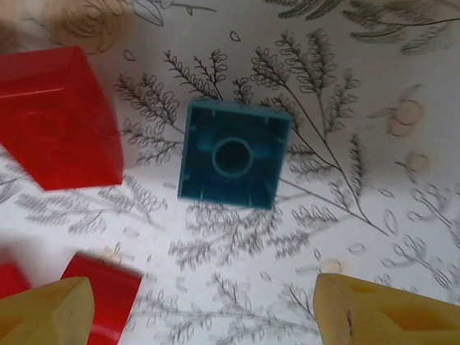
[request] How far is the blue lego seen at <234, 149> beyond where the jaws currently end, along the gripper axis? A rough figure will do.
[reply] ~3 centimeters
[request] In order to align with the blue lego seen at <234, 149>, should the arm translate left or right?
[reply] Right
